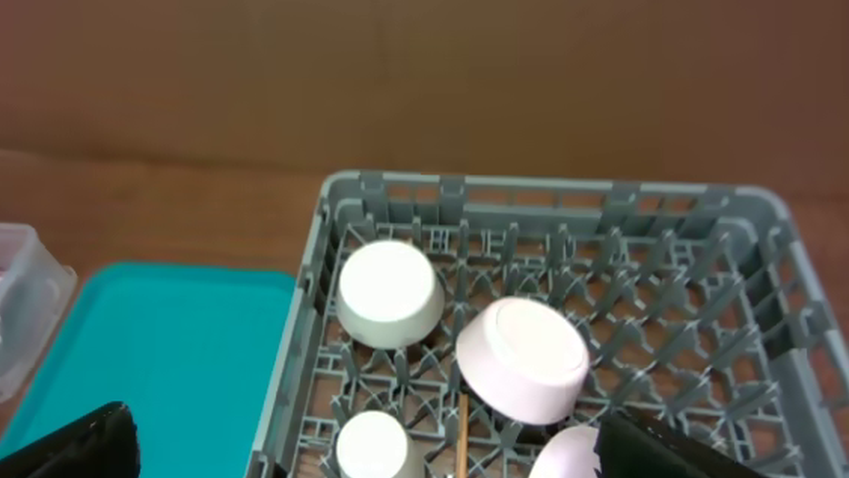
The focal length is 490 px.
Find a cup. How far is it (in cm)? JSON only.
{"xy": [521, 349], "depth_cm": 41.2}
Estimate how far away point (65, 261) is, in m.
0.694
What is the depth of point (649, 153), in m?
0.606
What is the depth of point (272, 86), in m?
0.632
